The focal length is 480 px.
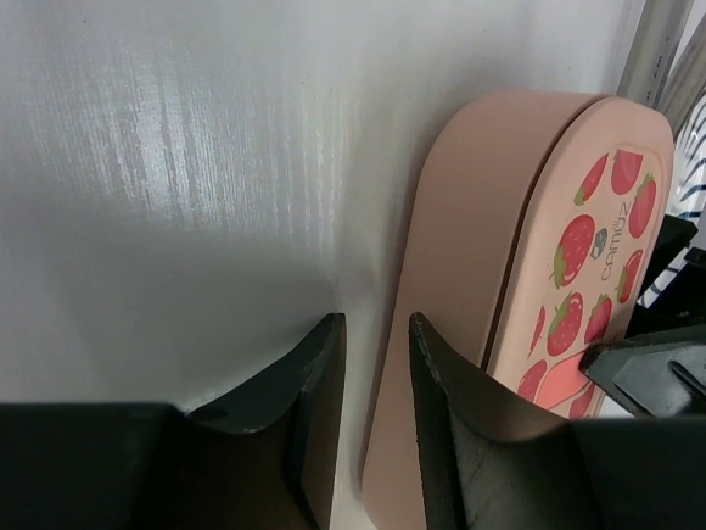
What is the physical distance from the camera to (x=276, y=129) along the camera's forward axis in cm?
11.5

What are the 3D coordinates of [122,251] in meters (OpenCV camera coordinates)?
(-0.048, -0.003, 0.099)

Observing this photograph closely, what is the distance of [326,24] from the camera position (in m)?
0.115

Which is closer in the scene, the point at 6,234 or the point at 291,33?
the point at 6,234

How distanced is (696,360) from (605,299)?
0.148ft

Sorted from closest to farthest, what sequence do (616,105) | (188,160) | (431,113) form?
(188,160), (616,105), (431,113)

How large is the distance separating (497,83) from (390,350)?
104mm

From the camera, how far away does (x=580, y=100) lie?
0.417 ft

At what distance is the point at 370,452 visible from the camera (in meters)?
0.177

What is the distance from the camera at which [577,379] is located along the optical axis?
0.179 metres

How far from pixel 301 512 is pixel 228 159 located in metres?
0.074

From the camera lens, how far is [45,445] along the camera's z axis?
0.033m

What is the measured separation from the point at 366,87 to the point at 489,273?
0.061 metres

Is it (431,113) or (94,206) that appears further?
(431,113)

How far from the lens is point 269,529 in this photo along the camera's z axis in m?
0.065

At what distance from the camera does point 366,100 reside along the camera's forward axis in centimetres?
13.1

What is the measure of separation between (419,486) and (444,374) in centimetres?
8.3

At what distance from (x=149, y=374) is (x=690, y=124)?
0.414 metres

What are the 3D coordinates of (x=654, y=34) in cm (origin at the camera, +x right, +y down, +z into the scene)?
(15.4, -11.7, 23.4)

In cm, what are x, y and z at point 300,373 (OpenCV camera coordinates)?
(-1.1, 2.2, 9.6)

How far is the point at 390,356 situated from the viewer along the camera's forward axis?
0.536 feet

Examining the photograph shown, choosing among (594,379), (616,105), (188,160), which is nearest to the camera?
(188,160)

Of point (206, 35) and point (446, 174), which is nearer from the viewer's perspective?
point (206, 35)
